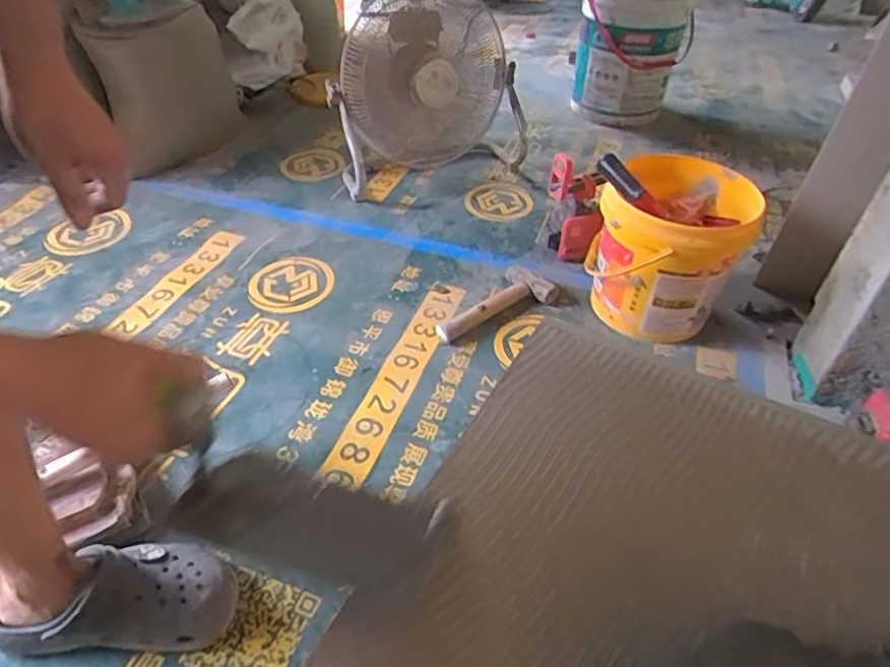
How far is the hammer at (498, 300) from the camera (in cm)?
105.8
